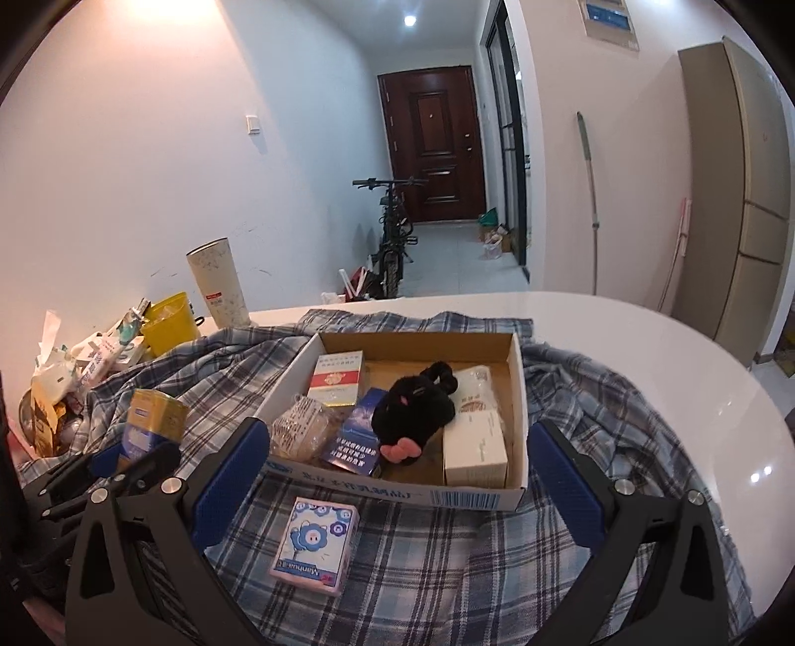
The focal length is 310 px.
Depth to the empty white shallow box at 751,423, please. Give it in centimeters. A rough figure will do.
not in frame
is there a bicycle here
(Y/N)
Y
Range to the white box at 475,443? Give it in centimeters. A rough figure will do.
19 cm
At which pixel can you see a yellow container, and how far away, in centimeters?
169,322, 42 cm
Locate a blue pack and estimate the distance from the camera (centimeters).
355,437, 25 cm
